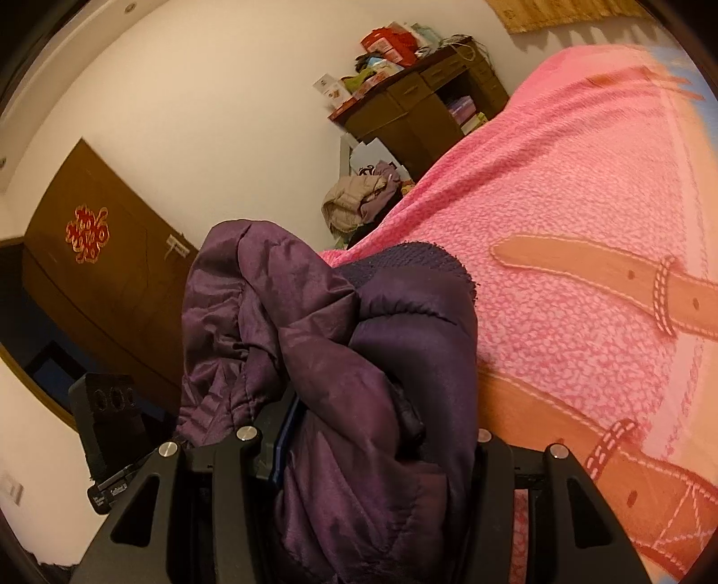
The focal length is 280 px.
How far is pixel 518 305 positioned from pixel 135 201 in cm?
149.9

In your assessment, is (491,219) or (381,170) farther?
(381,170)

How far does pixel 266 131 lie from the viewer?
3.952 feet

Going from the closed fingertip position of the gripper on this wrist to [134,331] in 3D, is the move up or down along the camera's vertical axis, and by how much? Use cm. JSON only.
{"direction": "down", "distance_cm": 8.7}

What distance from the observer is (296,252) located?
0.118 meters

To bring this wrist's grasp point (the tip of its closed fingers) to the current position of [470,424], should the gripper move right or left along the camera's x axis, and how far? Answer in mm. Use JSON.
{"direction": "right", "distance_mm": 33}

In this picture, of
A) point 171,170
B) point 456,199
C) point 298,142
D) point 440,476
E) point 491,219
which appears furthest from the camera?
point 298,142

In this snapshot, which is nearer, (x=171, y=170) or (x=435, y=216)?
(x=435, y=216)

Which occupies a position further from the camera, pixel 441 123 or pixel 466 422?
pixel 441 123

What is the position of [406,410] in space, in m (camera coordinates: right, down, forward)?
(0.016, 0.032, 0.081)

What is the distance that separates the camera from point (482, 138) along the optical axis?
296mm

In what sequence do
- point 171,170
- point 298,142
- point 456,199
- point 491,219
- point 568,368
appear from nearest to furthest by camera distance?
point 568,368 → point 491,219 → point 456,199 → point 171,170 → point 298,142

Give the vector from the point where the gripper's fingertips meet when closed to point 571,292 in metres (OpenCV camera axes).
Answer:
(0.136, -0.046, 0.005)

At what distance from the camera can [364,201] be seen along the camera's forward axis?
133.4cm

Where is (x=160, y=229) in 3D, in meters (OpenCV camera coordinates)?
(-0.968, -0.383, 1.044)

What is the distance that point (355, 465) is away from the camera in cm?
6.8

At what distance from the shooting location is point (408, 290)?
0.093 metres

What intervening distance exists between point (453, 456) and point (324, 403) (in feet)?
0.139

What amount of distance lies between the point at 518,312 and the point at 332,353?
5.29 inches

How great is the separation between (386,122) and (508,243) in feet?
4.265

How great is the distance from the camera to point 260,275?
115mm

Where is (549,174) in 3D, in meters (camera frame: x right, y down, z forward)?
(0.191, -0.133, 0.198)

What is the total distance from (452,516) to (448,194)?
30.1 cm

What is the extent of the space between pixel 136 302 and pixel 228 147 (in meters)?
0.935

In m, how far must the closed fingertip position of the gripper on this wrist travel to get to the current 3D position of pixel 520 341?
0.102

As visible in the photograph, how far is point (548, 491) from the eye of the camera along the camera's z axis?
0.049m

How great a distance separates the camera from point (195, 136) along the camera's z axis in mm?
1049
